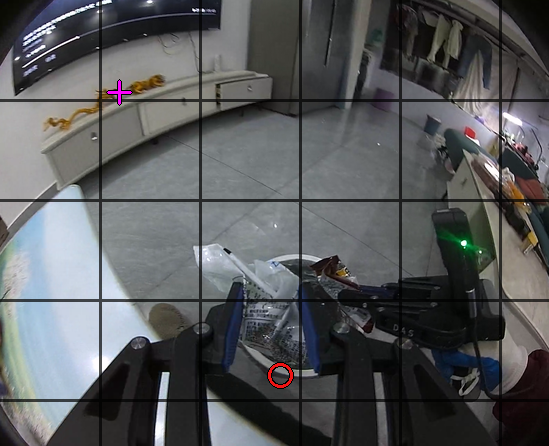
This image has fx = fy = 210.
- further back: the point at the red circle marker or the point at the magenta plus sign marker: the point at the magenta plus sign marker
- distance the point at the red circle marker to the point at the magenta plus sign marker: 159.5 cm
